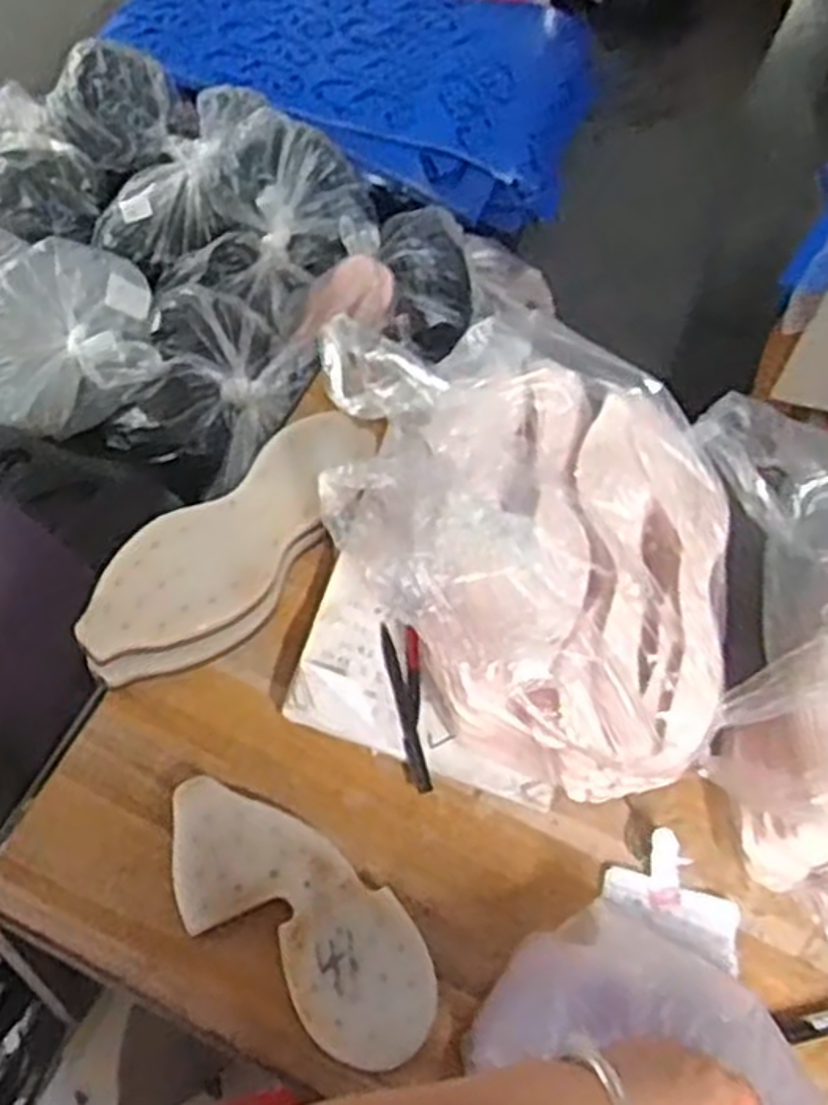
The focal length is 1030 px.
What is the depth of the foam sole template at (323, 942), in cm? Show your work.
Edge pixels: (171, 797), (434, 1028)
Actual span across the line of sight ≈ 23.1 cm
Apparent span = √((434 − 171)² + (1028 − 797)²) = 350 px
Distance from the camera = focal length × actual span ÷ apparent span = 1030 × 23.1 ÷ 350 = 68.0 cm
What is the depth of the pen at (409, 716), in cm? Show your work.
Edge pixels: (400, 626), (415, 789)
Actual span across the line of sight ≈ 12.2 cm
Apparent span = √((415 − 400)² + (789 − 626)²) = 164 px
Distance from the camera = focal length × actual span ÷ apparent span = 1030 × 12.2 ÷ 164 = 76.6 cm
